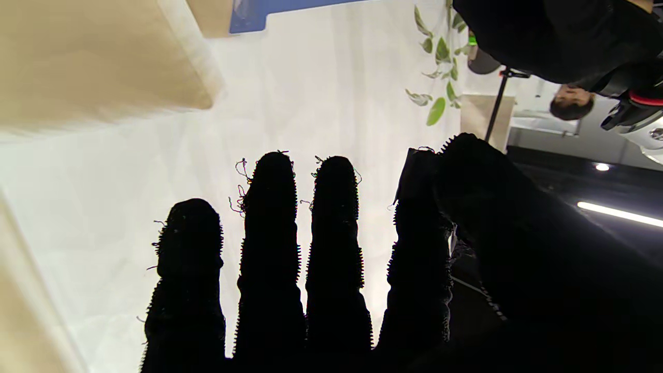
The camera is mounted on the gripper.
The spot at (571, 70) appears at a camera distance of 0.196 metres.
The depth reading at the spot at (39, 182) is 0.331 metres.
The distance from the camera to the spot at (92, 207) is 0.365 metres.
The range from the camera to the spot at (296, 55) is 0.511 metres.
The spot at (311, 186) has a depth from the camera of 0.592 metres.
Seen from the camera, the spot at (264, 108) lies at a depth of 0.486 metres.
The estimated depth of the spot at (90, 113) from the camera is 0.345 metres.
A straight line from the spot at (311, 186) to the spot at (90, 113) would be 0.369 metres long.
